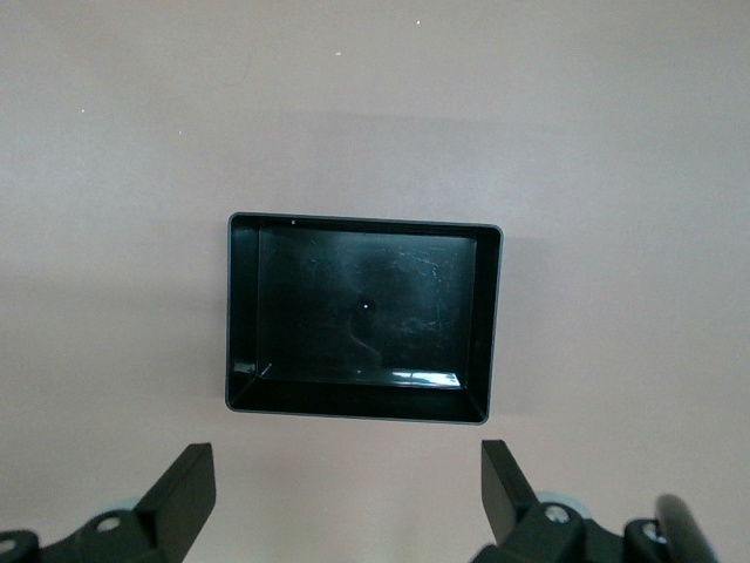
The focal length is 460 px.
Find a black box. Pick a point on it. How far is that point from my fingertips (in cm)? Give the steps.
Where the fingertips would meet: at (348, 448), depth ≈ 16.4 cm
Black box: at (241, 317), depth ≈ 58.6 cm
Forward = object depth − fingertip depth = 58.6 − 16.4 = 42.2 cm
Right of the fingertips ≈ -16.5 cm
Down from the fingertips ≈ -1.6 cm
Total distance = √(forward² + right² + down²) = √(42.2² + (-16.5)² + (-1.6)²) = 45.3 cm
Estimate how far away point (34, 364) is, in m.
0.66
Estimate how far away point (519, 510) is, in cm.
11.2
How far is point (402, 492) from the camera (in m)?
0.67
